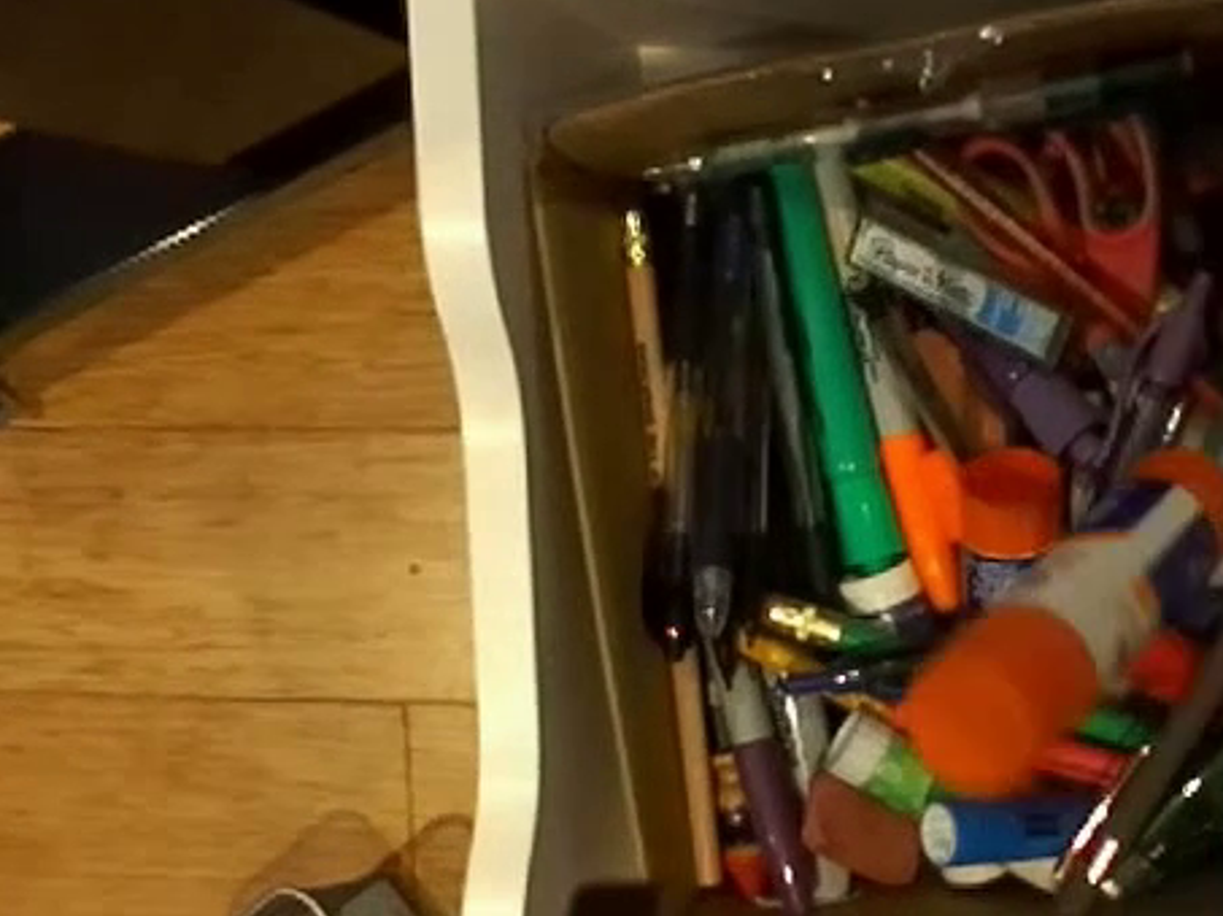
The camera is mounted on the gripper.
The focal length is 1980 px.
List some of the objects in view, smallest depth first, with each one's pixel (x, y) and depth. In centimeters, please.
- black pen: [905, 125]; 52.2 cm
- red scissors: [1092, 195]; 53.0 cm
- purple pen: [1148, 412]; 53.5 cm
- blue glue stick: [970, 841]; 53.7 cm
- purple pen: [1051, 406]; 54.4 cm
- black pen: [719, 274]; 54.9 cm
- orange highlighter: [921, 479]; 56.0 cm
- black pen: [805, 528]; 56.1 cm
- green marker: [878, 579]; 56.4 cm
- purple pen: [773, 803]; 56.6 cm

